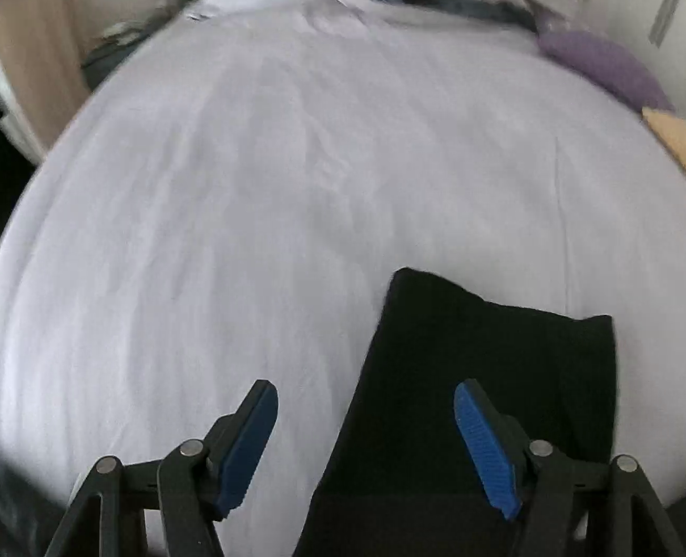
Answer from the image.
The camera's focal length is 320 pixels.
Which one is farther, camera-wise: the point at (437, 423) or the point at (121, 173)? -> the point at (121, 173)
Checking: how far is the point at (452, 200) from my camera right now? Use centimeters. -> ~26.9 cm
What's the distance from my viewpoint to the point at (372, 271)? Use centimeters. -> ~23.5 cm
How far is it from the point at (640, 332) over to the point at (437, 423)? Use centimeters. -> ~22.5 cm
